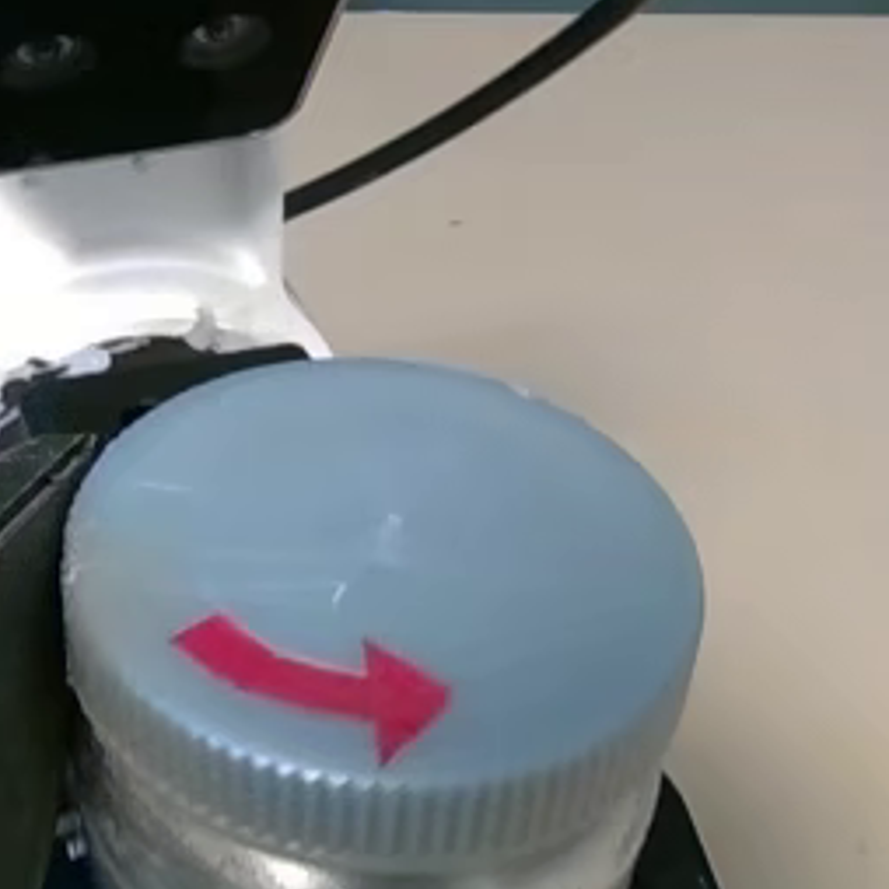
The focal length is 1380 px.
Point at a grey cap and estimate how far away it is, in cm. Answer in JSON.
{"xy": [390, 607], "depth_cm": 10.1}
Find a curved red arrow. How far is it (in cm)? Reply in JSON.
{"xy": [390, 694], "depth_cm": 9.5}
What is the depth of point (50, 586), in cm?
10.8
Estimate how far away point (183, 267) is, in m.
0.190
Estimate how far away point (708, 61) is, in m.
0.655
